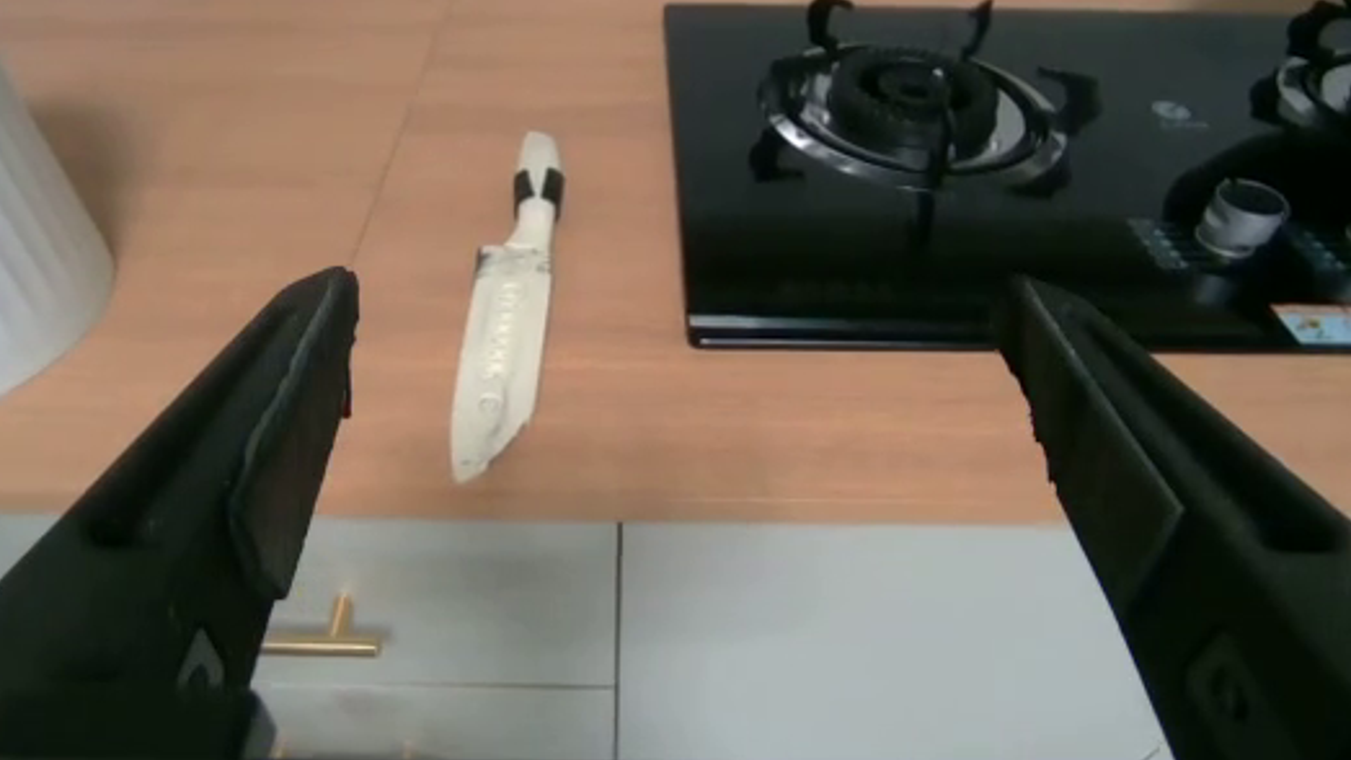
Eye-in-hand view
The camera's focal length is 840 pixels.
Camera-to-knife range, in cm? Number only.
41.0
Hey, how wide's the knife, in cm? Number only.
3.9
